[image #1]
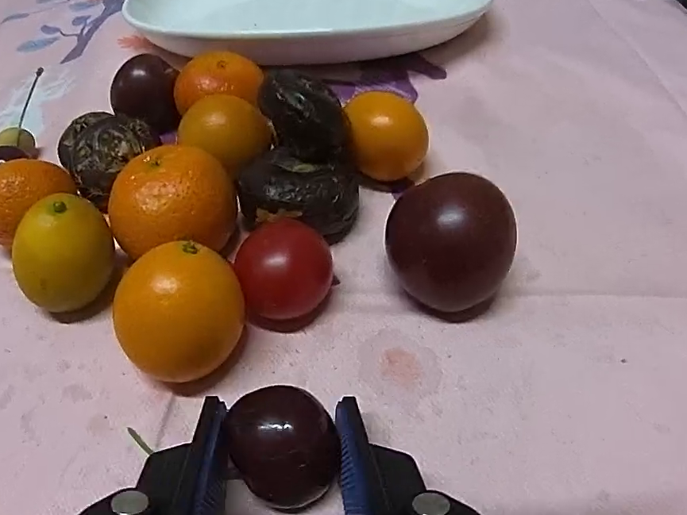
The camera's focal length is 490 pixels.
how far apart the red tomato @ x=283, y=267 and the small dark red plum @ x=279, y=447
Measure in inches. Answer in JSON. {"result_in": 2.1}
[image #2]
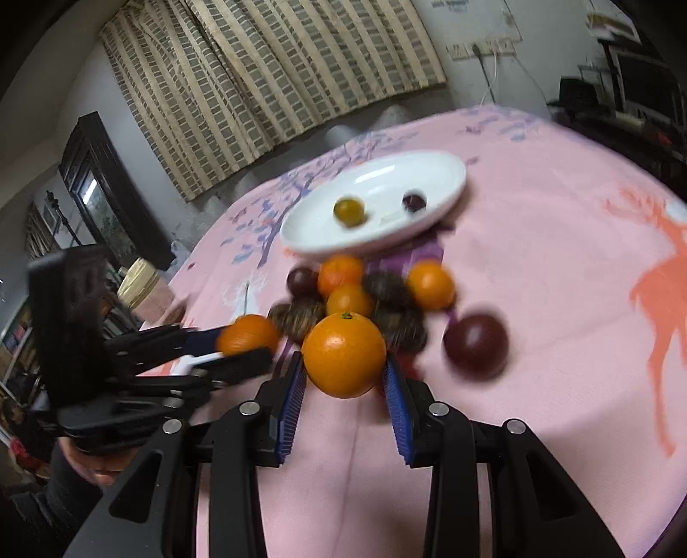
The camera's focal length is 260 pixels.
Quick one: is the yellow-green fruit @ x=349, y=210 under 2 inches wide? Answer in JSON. {"result": true}
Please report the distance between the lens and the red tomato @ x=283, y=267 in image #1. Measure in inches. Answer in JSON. {"result_in": 5.4}
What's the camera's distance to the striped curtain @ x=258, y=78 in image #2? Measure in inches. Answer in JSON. {"result_in": 29.3}
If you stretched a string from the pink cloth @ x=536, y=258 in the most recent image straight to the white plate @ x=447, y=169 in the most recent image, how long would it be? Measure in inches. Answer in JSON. {"result_in": 7.6}
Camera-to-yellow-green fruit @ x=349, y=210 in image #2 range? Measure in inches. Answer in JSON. {"result_in": 11.8}
